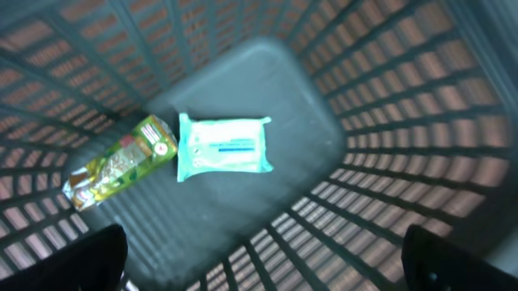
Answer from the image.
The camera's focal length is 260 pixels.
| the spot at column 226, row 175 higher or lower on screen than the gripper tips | Higher. |
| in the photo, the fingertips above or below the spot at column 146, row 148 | Below. |
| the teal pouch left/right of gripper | Left. |
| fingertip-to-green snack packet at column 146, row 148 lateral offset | Left 13.3 centimeters. |
